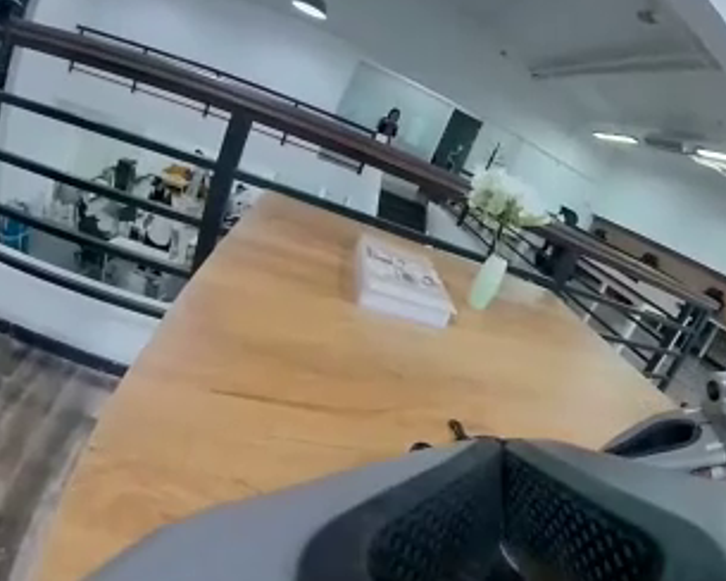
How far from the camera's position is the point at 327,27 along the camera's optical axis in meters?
4.824

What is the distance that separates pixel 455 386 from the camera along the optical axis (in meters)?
0.486

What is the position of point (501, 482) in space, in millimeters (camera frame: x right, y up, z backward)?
(37, -58, -95)

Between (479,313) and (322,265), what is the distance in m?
0.343

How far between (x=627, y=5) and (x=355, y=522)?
4.548m

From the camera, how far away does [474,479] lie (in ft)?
0.293

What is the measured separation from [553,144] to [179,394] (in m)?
6.287

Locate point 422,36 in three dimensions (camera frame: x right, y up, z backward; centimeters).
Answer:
(65.9, 391.4, -485.0)

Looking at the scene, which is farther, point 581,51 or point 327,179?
point 327,179

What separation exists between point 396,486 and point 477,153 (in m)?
6.039

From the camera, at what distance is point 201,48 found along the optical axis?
15.803 ft

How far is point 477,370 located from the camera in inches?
21.38

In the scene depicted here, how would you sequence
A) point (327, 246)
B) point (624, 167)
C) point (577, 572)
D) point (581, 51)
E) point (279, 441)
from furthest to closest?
point (624, 167), point (581, 51), point (327, 246), point (279, 441), point (577, 572)

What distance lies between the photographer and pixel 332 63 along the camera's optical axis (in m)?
5.094

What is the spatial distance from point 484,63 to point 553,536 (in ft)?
21.004

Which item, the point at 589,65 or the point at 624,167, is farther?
the point at 624,167

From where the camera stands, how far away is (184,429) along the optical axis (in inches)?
12.13

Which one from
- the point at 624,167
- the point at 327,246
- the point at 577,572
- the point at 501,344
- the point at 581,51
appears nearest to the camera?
the point at 577,572

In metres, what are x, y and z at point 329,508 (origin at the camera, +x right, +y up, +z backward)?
(-0.010, -0.049, -0.079)

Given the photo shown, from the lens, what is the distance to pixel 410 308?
24.46 inches

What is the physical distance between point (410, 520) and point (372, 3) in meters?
6.224

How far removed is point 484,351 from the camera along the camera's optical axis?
1.992ft

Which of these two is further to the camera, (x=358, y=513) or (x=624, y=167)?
(x=624, y=167)
